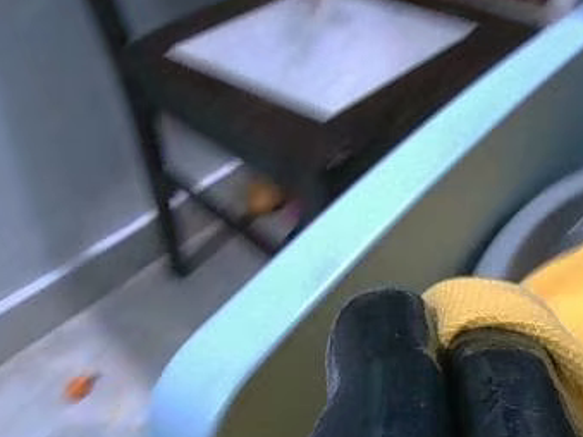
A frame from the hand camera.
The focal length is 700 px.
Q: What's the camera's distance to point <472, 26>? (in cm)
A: Depth: 91.9 cm.
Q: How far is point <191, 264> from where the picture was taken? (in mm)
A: About 1262 mm.
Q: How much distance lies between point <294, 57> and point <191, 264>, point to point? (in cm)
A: Estimated: 49.4 cm.
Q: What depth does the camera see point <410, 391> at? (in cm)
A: I'd estimate 6.6 cm.
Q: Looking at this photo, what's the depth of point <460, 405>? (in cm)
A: Point <460, 405> sits about 6.9 cm away.
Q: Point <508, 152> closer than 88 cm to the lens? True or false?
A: true
